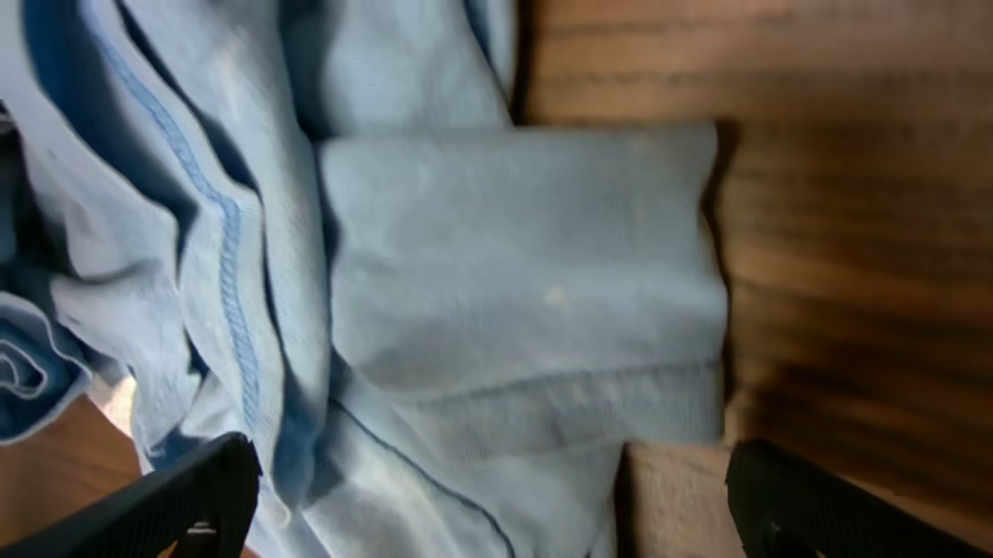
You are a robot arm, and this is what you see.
Lining up the fingers on the blue T-shirt at (467, 279) means moving them 0 inches left and 1 inch up.
